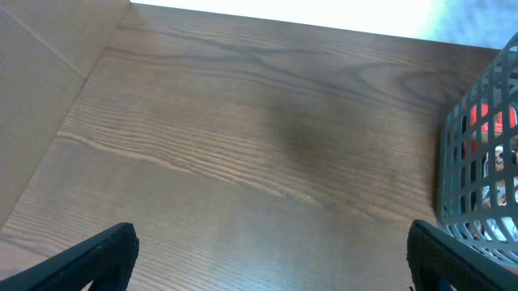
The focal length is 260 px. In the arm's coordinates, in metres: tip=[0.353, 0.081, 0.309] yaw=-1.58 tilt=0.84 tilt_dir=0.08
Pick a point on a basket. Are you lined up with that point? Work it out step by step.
Basket: pixel (477, 201)
Going straight down, the gripper lands at: (279, 248)
Gap right in the image ~ 0.206 m
Gap up in the image ~ 0.044 m
Image right, in the arm's axes = (cos(yaw), sin(yaw)) = (cos(-1.58), sin(-1.58)) = (-0.009, -1.000)
Image up, in the arm's axes = (-sin(yaw), cos(yaw)) = (1.000, -0.009)
Move = gap right * image right + gap up * image up = 0.206 * (-0.009, -1.000) + 0.044 * (1.000, -0.009) = (0.042, -0.206) m
Goal = tip + move = (0.353, 0.081) + (0.042, -0.206) = (0.395, -0.125) m
Distance to move = sqrt(0.042**2 + (-0.206)**2) = 0.210 m
Lined up (within 0.02 m)? 0.210 >= 0.02, so no
